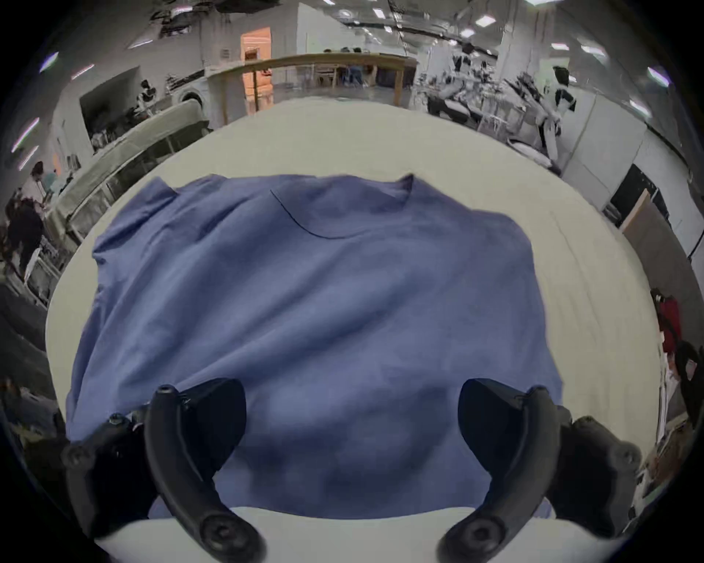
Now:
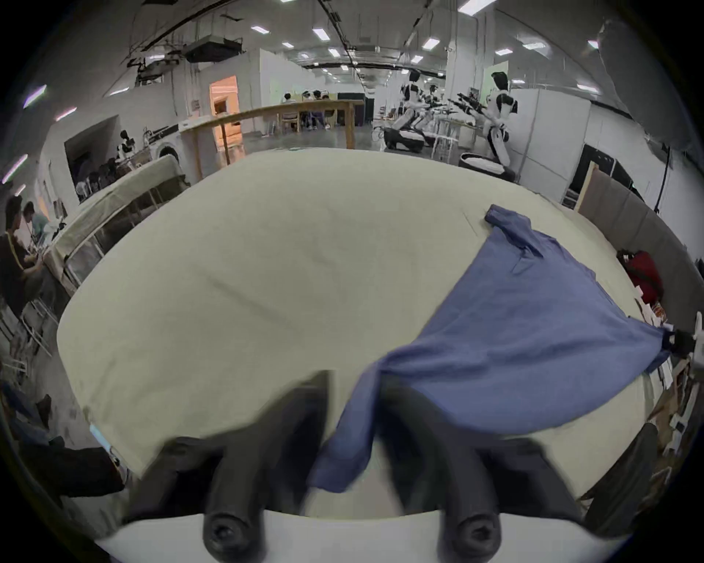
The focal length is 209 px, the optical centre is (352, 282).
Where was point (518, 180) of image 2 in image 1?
[562, 177]
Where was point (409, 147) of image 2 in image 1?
[453, 118]
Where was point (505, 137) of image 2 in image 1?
[557, 132]
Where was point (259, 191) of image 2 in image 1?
[310, 139]
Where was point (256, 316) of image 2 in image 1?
[358, 390]
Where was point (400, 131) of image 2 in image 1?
[446, 101]
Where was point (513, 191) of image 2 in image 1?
[576, 198]
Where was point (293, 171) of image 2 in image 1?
[351, 122]
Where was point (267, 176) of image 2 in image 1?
[318, 123]
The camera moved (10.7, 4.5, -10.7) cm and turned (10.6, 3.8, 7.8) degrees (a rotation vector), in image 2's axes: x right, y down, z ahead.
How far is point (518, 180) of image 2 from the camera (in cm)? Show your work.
Match in image 1: (562, 177)
Lens distortion: too large to triangulate
Depth ≈ 236.2 cm
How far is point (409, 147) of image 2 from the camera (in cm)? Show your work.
Match in image 1: (453, 118)
Lens distortion: too large to triangulate
Depth ≈ 298.0 cm
